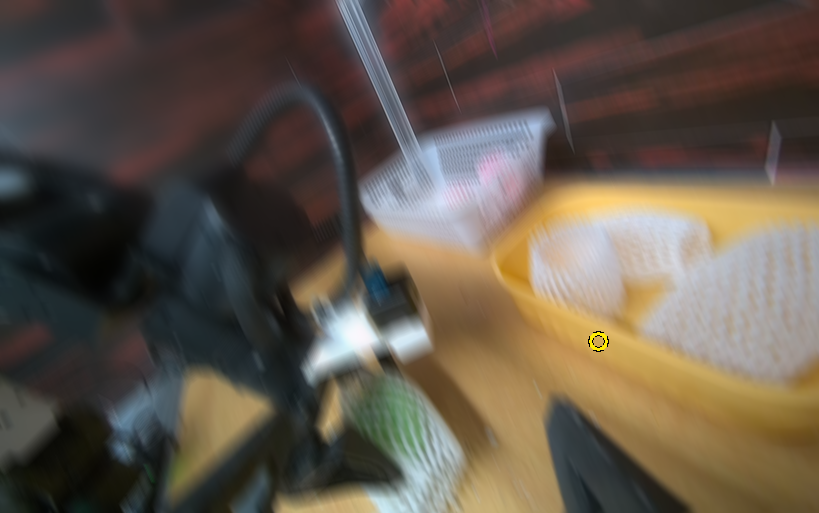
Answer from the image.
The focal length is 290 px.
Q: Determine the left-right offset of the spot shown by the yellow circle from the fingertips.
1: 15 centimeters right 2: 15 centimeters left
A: 1
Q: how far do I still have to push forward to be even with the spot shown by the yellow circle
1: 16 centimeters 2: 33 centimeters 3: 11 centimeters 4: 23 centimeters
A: 3
